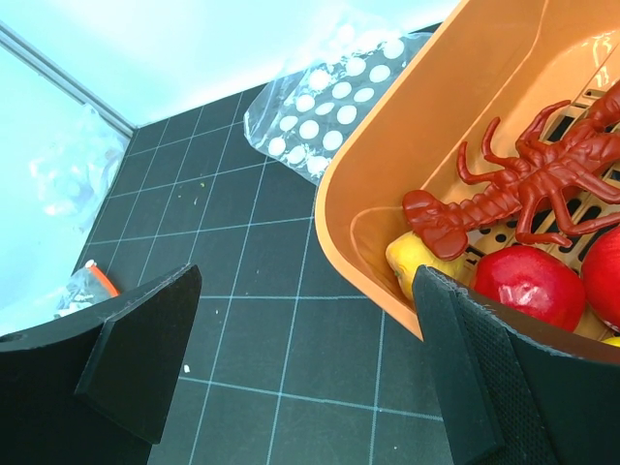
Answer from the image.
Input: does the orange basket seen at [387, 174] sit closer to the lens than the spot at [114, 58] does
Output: Yes.
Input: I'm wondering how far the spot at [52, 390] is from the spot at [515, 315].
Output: Just about 105 mm.
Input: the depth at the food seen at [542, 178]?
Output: I'd say 300 mm.
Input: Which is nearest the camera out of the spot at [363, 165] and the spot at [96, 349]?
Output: Going with the spot at [96, 349].
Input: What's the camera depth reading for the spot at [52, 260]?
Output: The spot at [52, 260] sits about 751 mm away.
